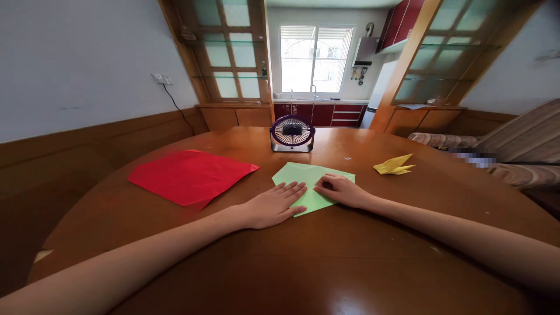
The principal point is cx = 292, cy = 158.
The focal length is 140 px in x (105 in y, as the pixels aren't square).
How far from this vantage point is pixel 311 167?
0.43 m

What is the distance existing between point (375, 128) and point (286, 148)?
5.902ft

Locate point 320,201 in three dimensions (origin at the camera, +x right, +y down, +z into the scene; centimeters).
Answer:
(6.0, 12.5, 30.3)

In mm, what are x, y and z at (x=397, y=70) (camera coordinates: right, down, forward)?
(1154, -1283, 1536)

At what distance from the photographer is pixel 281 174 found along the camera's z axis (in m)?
0.40

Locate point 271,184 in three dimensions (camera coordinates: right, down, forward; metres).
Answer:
(-0.055, 0.089, 0.356)

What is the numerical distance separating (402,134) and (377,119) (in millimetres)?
401

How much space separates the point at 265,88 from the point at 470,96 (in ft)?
8.31

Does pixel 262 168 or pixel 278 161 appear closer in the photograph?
pixel 262 168

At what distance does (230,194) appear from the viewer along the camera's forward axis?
320 millimetres

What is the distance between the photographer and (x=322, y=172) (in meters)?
0.40

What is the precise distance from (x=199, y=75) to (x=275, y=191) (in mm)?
2097

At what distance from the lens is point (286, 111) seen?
691.2 cm

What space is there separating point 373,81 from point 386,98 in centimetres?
187.5

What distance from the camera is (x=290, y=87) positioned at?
10.692 ft

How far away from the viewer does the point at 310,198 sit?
0.31 meters

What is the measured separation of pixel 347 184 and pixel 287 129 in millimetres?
331

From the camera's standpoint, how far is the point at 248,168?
1.348ft

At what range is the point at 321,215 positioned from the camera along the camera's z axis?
0.27m
